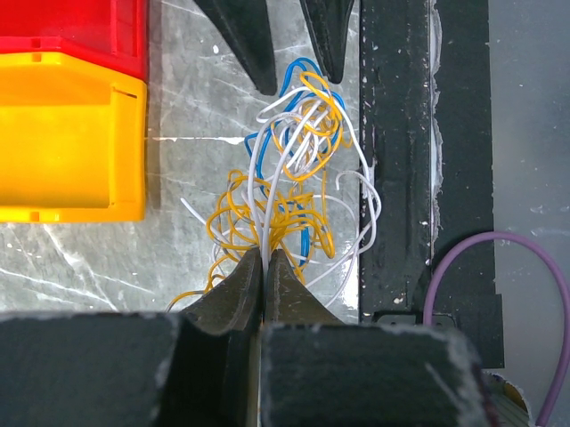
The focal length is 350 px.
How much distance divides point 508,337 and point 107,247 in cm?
37.0

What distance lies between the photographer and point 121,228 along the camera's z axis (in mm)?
318

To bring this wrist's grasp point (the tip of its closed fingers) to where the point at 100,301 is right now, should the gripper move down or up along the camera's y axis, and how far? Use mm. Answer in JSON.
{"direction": "down", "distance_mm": 60}

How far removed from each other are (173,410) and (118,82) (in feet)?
0.974

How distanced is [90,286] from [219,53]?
0.807ft

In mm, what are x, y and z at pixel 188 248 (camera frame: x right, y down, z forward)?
(-87, 30, 317)

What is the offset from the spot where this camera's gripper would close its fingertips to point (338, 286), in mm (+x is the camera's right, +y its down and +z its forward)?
(56, 46, 166)

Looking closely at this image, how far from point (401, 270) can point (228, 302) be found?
0.256 m

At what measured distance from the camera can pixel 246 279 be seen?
0.346ft

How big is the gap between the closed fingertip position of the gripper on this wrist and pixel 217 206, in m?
0.171

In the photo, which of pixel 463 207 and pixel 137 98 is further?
pixel 463 207

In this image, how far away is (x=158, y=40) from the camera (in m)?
0.324

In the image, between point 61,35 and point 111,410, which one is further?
point 61,35

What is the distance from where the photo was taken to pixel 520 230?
31.1 centimetres

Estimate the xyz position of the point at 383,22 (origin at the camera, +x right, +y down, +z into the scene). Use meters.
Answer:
(0.093, -0.180, 0.322)

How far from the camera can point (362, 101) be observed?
1.052 ft

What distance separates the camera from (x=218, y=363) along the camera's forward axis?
4.8 cm

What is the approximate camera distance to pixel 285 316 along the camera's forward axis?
3.11 inches

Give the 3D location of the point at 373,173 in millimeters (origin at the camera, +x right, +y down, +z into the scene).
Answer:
(82, -38, 318)

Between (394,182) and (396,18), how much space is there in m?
0.155

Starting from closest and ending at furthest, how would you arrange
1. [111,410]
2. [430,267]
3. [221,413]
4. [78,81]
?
[111,410] → [221,413] → [78,81] → [430,267]

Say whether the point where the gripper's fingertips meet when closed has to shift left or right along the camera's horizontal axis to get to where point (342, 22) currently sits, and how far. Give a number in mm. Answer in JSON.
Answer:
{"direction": "right", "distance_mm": 32}

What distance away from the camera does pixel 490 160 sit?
12.35 inches

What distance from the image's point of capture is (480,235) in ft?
1.002

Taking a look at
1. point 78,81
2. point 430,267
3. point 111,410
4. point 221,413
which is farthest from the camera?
point 430,267

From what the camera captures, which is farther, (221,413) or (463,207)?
(463,207)

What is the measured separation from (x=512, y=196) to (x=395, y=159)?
11.0cm
